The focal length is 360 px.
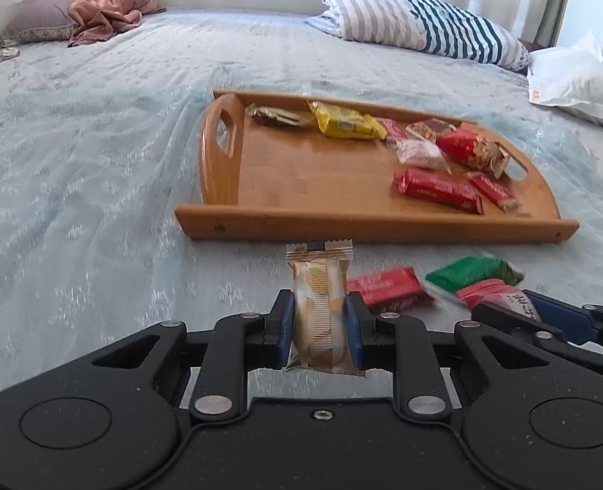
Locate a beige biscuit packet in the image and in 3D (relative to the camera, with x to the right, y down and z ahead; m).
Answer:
[319, 294], at (0.007, 0.020, 0.147)

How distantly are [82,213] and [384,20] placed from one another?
3.672 feet

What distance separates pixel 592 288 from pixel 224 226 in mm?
317

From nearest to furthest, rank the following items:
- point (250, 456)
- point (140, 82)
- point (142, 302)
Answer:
point (250, 456)
point (142, 302)
point (140, 82)

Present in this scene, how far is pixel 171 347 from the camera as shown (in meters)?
0.086

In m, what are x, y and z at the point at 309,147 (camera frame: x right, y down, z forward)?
(0.008, -0.098, 0.357)

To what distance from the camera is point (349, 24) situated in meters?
0.980

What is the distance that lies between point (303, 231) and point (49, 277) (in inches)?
6.96

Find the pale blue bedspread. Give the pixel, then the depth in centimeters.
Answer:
(81, 177), 27.2 centimeters

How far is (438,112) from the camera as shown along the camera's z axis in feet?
1.672

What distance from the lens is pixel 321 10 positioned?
4.479 feet

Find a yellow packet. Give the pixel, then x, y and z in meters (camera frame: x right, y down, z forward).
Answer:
(347, 121), at (0.049, -0.133, 0.377)

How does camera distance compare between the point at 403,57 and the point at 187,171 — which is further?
the point at 403,57

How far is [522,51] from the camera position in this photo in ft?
3.705

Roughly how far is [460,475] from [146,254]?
0.221m

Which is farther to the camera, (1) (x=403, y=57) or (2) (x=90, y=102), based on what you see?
(1) (x=403, y=57)

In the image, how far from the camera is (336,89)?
1.706 feet

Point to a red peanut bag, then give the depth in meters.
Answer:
[471,150], 0.360 meters

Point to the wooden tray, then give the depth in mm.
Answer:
(305, 192), 298 mm

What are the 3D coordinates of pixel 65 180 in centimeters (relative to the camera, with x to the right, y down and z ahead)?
(-20.8, -5.1, 26.7)

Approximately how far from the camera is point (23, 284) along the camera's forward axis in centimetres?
18.5

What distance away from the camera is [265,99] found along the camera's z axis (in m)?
0.416

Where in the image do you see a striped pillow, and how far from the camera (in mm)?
[427,24], 1053 mm
